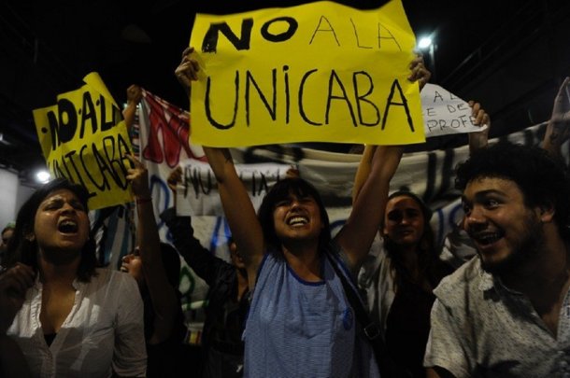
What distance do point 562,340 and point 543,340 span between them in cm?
4

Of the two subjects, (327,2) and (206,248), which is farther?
(206,248)

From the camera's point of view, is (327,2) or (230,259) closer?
(327,2)

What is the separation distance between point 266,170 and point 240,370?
1391 mm

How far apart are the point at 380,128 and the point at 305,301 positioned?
0.70 meters

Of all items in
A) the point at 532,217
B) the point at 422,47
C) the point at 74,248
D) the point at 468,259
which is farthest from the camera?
the point at 422,47

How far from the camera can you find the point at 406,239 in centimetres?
217

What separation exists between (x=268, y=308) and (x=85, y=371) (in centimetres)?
69

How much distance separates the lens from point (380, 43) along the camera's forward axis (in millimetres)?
1798

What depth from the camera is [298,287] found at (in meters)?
1.49

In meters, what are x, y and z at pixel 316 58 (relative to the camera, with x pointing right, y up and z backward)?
(0.12, 0.51, -1.77)

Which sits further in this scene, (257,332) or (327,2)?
(327,2)

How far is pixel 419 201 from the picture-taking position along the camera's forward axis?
2.33 m

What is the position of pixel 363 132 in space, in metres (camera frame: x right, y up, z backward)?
(0.29, 0.21, -1.68)

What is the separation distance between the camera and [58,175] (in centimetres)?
233

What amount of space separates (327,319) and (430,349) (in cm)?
32

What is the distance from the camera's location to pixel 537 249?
1.27 meters

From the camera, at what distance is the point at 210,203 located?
2871mm

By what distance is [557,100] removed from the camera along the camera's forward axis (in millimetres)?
1987

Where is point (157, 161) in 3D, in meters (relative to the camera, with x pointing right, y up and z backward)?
(-0.84, 0.18, -2.97)

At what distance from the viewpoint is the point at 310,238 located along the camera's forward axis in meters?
1.63

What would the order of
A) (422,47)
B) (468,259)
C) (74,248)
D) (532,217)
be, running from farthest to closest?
(422,47) > (468,259) > (74,248) > (532,217)

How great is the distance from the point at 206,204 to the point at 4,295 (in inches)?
59.8
